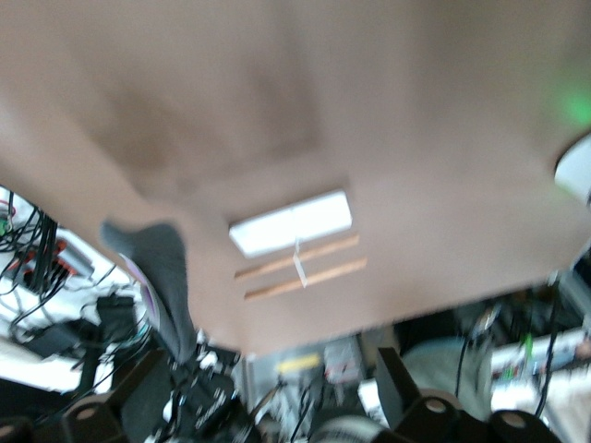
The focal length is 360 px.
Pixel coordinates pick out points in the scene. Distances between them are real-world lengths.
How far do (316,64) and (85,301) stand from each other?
0.760 metres

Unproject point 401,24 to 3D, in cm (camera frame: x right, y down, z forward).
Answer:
(13.1, -25.2, 45.0)

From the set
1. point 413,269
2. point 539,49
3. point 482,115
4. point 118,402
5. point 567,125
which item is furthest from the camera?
point 413,269

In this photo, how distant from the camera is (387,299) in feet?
3.541

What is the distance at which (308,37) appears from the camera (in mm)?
443

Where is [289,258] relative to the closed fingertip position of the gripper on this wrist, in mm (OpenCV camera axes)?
(-8, 22, 651)

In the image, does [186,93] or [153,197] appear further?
[153,197]

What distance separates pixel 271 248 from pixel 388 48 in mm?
448

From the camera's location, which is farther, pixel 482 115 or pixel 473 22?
pixel 482 115

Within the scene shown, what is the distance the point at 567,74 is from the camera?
0.552 meters

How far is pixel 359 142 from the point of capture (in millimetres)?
588

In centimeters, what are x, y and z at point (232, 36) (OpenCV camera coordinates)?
(-7.9, -22.5, 42.8)

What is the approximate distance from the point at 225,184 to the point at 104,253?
0.975 feet

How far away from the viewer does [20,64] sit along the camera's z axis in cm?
41.2

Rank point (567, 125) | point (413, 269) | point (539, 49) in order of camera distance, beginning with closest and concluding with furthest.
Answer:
point (539, 49), point (567, 125), point (413, 269)

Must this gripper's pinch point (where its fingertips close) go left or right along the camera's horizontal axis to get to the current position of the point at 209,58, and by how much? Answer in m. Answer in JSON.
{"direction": "left", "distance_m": 0.100}

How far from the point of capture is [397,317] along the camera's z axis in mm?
1197

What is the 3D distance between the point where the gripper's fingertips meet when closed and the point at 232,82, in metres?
0.403

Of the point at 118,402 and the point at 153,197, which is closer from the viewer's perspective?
the point at 118,402

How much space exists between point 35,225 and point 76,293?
0.267 m

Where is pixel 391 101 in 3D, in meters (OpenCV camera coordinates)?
(0.140, -0.183, 0.536)

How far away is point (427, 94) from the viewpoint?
537 mm

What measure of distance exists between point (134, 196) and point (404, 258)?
0.640 m

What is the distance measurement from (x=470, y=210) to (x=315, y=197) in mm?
370

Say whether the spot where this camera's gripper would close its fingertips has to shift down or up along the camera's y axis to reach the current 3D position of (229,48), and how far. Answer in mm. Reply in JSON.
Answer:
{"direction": "up", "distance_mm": 275}

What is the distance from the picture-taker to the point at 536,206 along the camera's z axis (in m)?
0.821

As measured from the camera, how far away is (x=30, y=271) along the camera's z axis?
2.147ft
